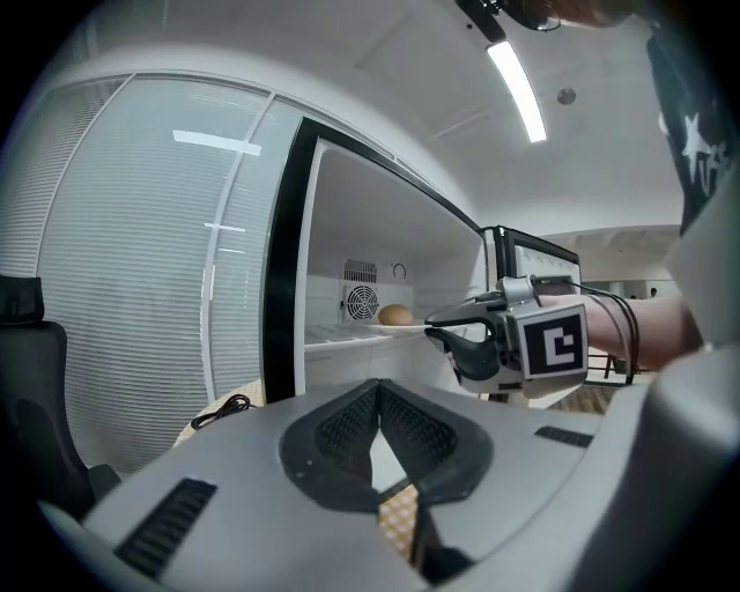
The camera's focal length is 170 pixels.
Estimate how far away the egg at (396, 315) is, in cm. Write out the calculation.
Actual size ≈ 5.7 cm
Edge pixels: (378, 315), (412, 315)
Size in the image = 412 - 378 = 34 px
Depth = focal length × actual size / size in the image = 170 × 5.7 / 34 = 28.5 cm
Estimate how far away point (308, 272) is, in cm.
32.6
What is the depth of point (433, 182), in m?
1.736
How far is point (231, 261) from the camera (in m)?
0.716
